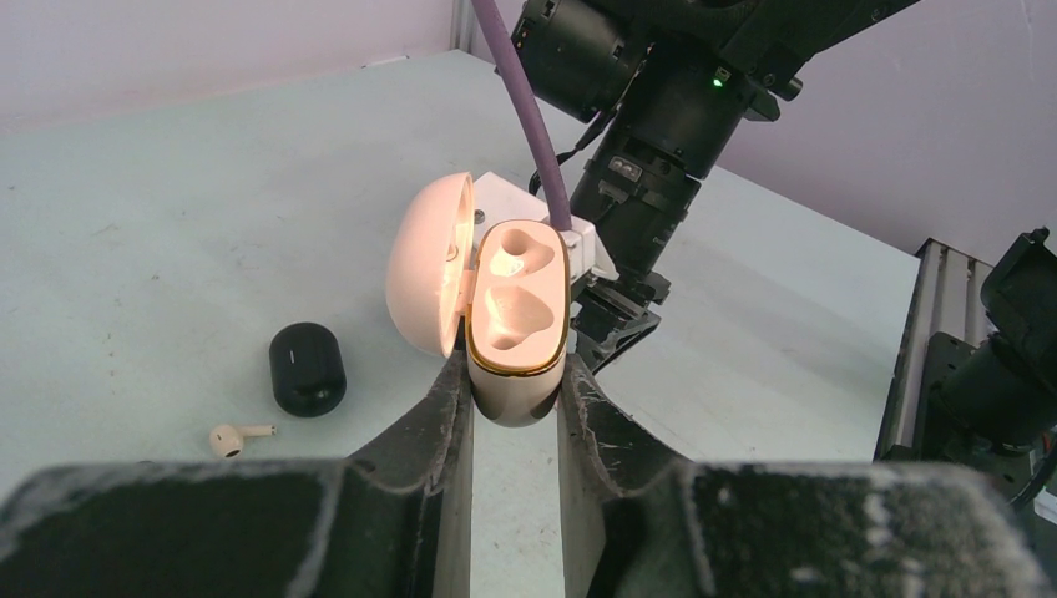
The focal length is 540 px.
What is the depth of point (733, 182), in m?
0.662
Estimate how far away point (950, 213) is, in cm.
61.5
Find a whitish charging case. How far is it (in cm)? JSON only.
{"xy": [507, 293], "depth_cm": 11.8}
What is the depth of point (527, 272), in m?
0.127
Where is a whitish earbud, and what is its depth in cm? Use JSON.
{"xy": [229, 436], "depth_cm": 28.1}
